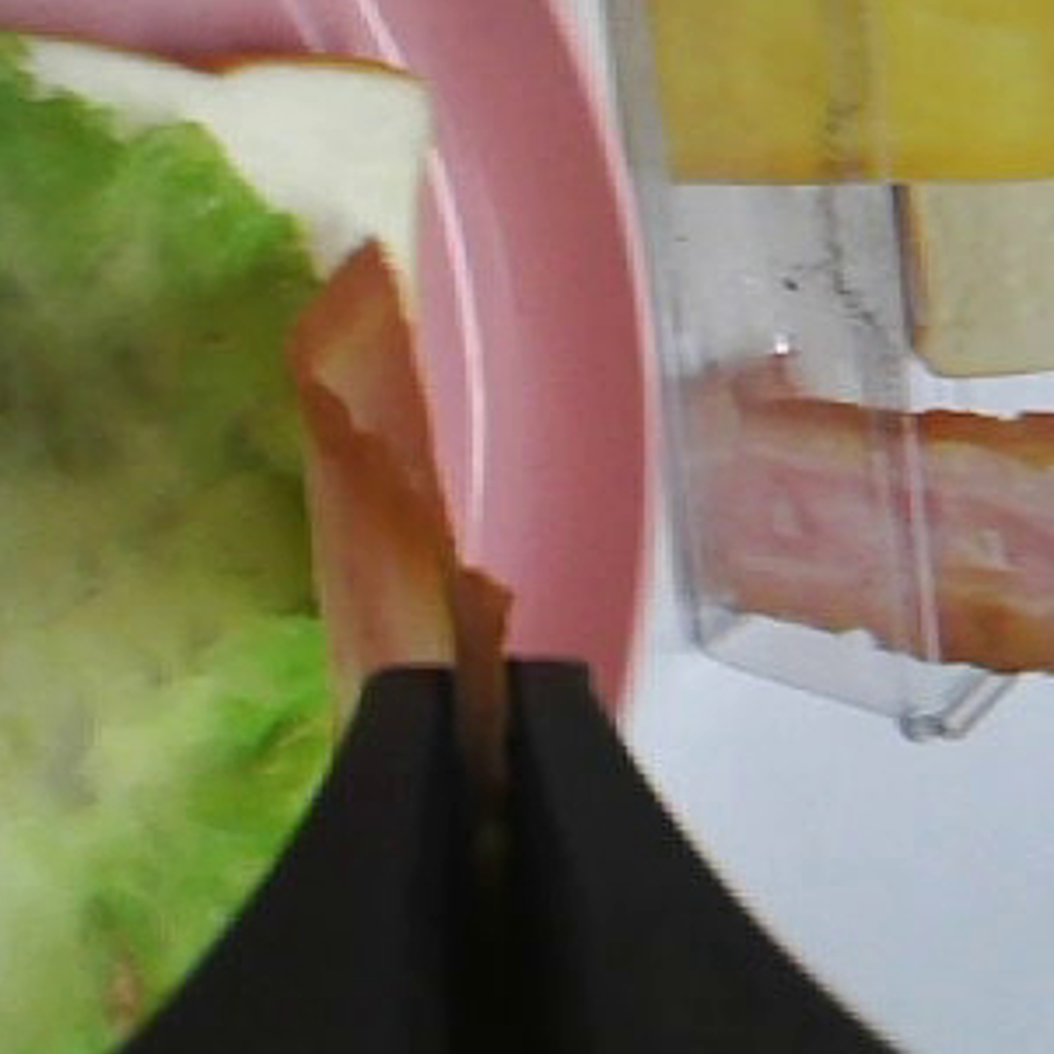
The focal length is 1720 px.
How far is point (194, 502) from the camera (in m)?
0.192
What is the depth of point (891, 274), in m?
0.285
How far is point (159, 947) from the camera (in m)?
0.198
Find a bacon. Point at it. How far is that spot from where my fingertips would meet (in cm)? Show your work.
Where the fingertips would meet: pixel (458, 787), depth ≈ 12.1 cm
Bacon: pixel (1045, 558), depth ≈ 27.8 cm
Ahead = object depth - fingertip depth = 27.8 - 12.1 = 15.7 cm
Right of the fingertips ≈ 9.4 cm
Down from the fingertips ≈ 0.4 cm
Straight-line distance = √(ahead² + right² + down²) = √(15.7² + 9.4² + 0.4²) = 18.3 cm
